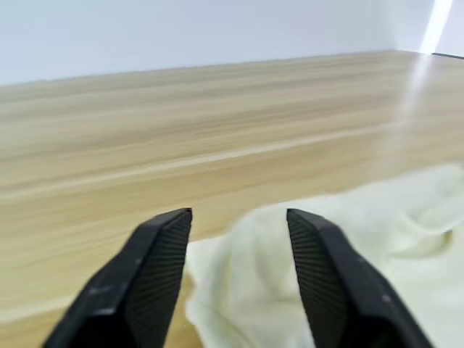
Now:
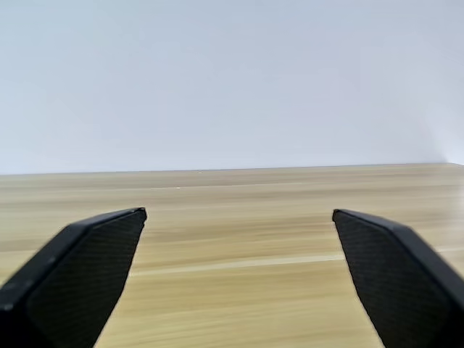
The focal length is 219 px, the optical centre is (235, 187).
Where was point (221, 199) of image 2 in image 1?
[158, 108]
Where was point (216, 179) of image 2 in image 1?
[152, 87]
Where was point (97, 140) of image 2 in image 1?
out of view
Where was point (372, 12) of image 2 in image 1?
out of view
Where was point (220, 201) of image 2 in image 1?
[157, 111]
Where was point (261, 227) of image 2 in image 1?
[205, 134]
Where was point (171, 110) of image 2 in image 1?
out of view
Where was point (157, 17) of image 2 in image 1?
out of view
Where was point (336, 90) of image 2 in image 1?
out of view
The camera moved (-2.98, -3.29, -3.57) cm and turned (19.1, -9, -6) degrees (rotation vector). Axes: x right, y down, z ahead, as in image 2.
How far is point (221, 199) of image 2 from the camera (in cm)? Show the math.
Match in image 1: (158, 108)
Lens distortion: small
With the camera's turn undone = (158, 108) rotated by (-19.1, 9, 6) degrees = (203, 181)
Disparity in x = 203 - 221 = -18 px
Pixels from centre = 203 - 235 = -32 px
Depth = (focal length × move right - pixels from centre × move ahead) / disparity = (219 × (-2.98) - (-32) × (-3.57)) / (-18) = (-652.62 - 114.24) / (-18) = -766.86 / (-18) = 42.6 cm
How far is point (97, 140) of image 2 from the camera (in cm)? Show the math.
Match in image 1: out of view, so can't triangulate
Estimated depth ≈ 49.6 cm
